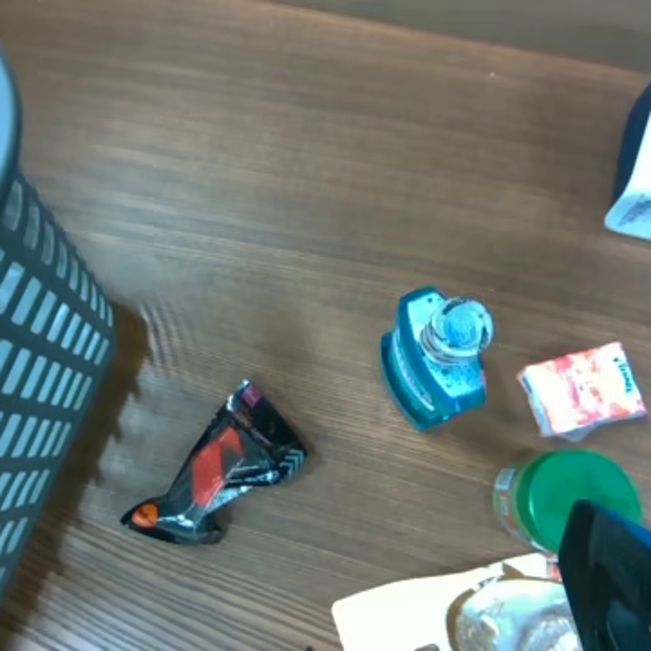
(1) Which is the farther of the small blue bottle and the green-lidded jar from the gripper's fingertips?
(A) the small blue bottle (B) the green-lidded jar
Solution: B
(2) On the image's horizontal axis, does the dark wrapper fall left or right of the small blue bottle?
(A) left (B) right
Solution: A
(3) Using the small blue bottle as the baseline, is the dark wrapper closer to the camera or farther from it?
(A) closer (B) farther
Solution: B
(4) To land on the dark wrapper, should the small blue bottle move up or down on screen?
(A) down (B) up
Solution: A
